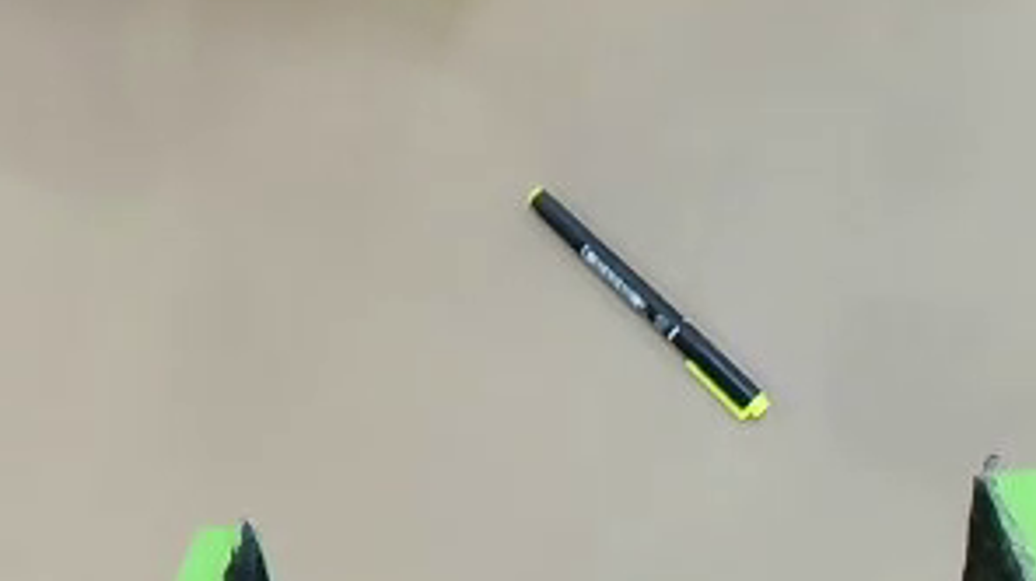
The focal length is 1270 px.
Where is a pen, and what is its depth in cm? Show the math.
Position in the image: (740, 397)
Edge pixels: (534, 189), (759, 415)
Size in the image = √((759 - 534)² + (415 - 189)²) = 319 px
Actual size ≈ 13.4 cm
Depth = focal length · actual size / size in the image = 1270 · 13.4 / 319 = 53.3 cm
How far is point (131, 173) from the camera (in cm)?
56.4
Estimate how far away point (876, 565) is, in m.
0.466
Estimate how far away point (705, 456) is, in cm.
49.1
